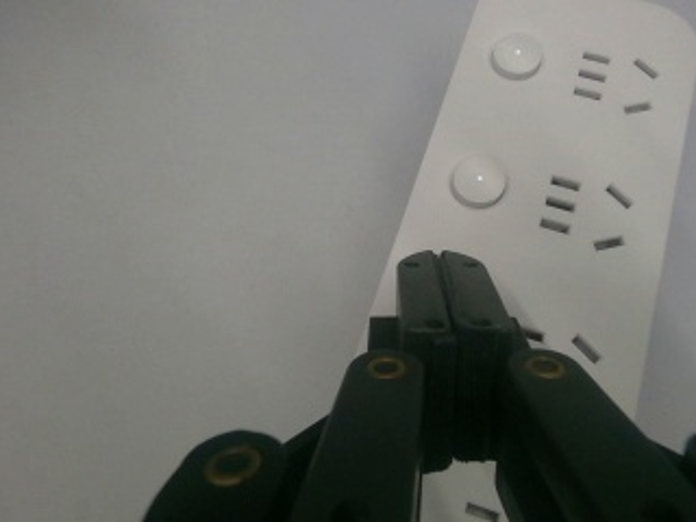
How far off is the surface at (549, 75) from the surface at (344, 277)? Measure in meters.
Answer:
0.088
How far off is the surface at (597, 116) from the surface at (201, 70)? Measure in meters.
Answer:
0.145
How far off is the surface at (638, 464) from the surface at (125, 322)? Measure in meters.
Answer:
0.153
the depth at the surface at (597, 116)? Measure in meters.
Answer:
0.128
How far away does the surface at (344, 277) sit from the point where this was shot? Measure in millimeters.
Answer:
157
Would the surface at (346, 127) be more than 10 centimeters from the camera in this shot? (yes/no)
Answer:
yes
